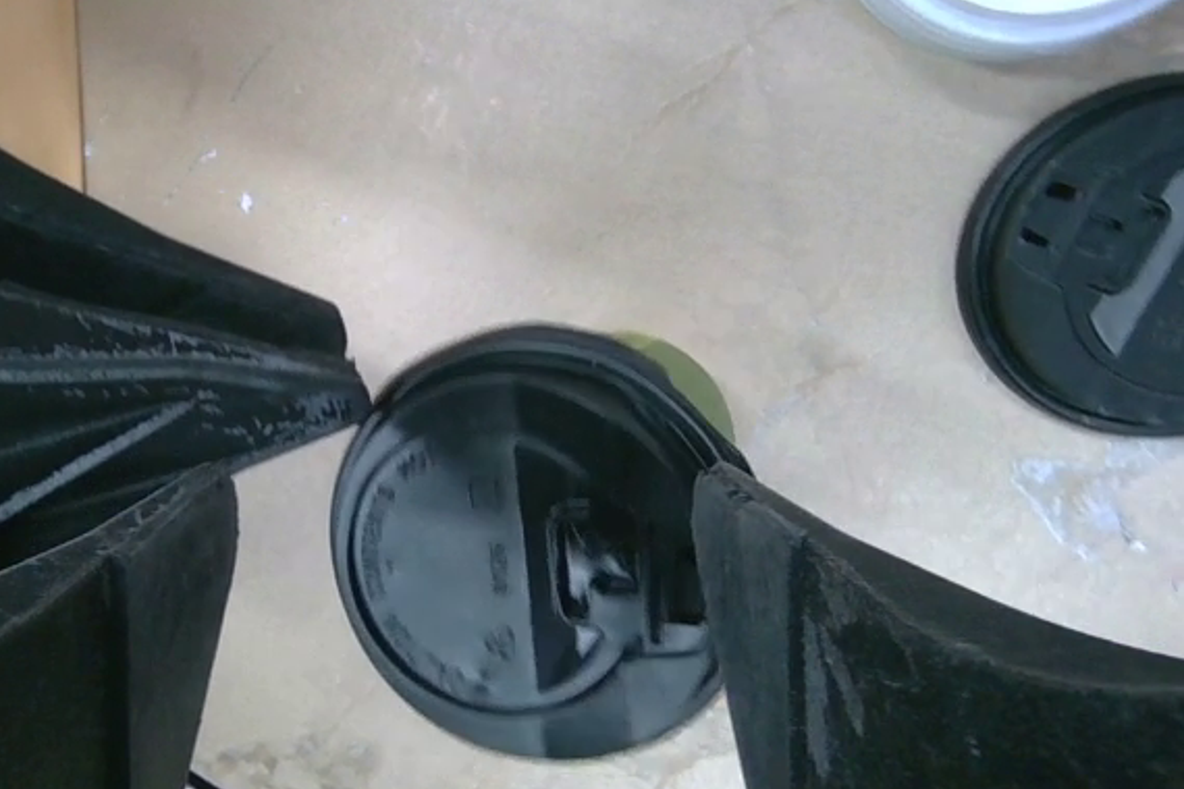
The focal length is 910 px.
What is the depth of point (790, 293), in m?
0.258
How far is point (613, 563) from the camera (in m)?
0.164
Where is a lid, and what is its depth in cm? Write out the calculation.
Pixel: (1151, 229)
Opposite edges: (1147, 79), (1147, 432)
Size in the image = 432 − 79 = 353 px
Actual size ≈ 8.5 cm
Distance from the camera = focal length × actual size / size in the image = 910 × 8.5 / 353 = 21.9 cm
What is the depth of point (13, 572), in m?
0.096
